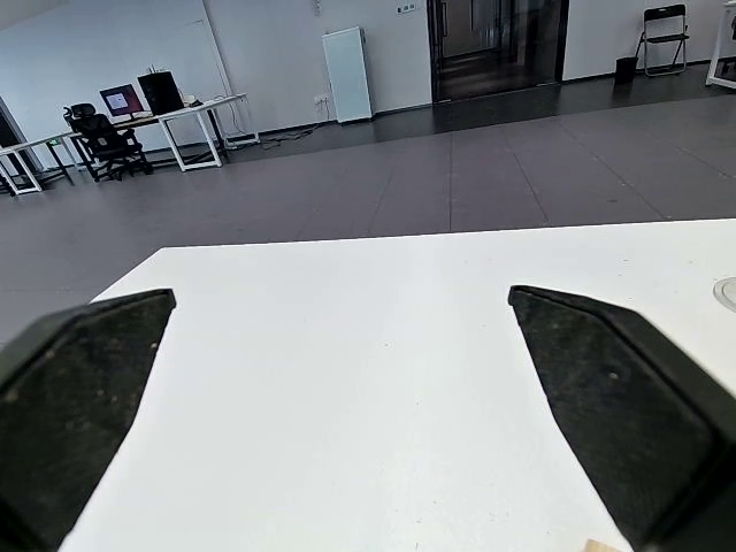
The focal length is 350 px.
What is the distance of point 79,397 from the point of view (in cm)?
6.5

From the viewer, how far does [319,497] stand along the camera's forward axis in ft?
0.700

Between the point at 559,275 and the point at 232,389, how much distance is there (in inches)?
13.21

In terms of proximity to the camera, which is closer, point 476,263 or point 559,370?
point 559,370

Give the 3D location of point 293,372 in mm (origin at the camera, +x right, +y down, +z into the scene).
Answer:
(-63, 74, 312)

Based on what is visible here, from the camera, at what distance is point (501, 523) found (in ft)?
0.599

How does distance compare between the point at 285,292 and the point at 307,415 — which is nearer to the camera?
the point at 307,415

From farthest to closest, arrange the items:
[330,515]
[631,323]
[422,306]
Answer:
[422,306], [330,515], [631,323]

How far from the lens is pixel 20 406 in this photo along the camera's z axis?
0.176 feet

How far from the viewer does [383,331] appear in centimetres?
33.5

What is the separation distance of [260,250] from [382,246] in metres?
0.216

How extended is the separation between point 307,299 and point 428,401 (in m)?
0.206

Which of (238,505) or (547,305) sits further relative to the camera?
(238,505)

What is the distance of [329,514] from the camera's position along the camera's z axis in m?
0.204

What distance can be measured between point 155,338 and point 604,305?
0.104 m

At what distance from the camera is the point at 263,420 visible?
272 mm

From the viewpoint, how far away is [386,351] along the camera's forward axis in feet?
1.023

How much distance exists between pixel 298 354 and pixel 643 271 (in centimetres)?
34.0

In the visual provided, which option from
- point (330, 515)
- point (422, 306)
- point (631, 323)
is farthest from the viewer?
point (422, 306)

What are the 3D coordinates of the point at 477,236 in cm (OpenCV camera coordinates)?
(15.1, -7.1, 46.2)

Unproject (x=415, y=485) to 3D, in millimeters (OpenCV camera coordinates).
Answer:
(31, 117, 207)

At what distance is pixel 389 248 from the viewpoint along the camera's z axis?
1.588 feet

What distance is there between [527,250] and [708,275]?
0.158 m
